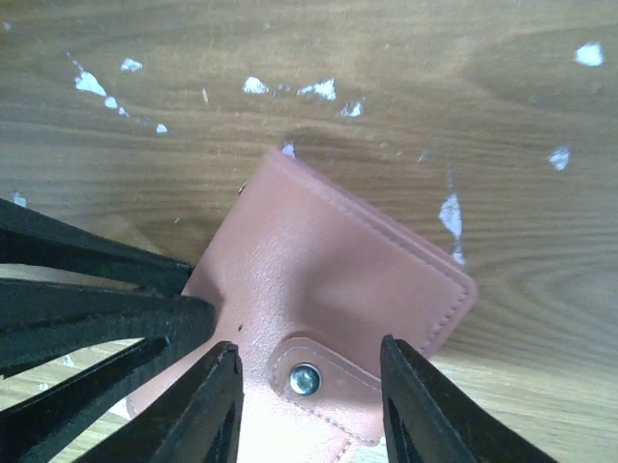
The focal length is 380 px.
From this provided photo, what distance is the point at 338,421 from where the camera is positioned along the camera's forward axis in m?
0.114

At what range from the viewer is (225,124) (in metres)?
0.136

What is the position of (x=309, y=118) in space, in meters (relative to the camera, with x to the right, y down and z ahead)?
(0.000, -0.039, 0.130)

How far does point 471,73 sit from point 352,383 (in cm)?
10.3

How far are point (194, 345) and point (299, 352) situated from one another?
0.112 ft

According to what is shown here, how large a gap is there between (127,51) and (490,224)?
144mm

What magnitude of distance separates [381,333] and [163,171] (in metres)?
0.097

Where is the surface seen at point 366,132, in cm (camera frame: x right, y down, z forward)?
(1.9, -3.3, 12.7)

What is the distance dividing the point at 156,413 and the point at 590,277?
127mm

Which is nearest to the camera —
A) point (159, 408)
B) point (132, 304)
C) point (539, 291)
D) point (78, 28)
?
point (159, 408)

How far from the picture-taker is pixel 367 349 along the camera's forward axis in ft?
0.358

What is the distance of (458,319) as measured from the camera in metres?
0.105

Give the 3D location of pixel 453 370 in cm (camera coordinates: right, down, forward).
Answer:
(4.9, 4.7, 12.7)

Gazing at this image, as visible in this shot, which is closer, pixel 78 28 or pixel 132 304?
pixel 132 304

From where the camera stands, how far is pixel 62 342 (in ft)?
0.273

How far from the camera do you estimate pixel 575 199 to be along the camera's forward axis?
4.58 inches

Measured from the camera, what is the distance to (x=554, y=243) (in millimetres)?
118

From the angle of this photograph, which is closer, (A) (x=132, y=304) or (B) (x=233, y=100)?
(A) (x=132, y=304)

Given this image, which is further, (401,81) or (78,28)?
(78,28)

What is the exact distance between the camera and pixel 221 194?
0.138 metres

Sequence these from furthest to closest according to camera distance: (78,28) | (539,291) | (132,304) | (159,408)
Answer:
(78,28), (539,291), (132,304), (159,408)

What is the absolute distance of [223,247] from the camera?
0.120 meters

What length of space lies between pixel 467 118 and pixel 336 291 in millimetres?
70
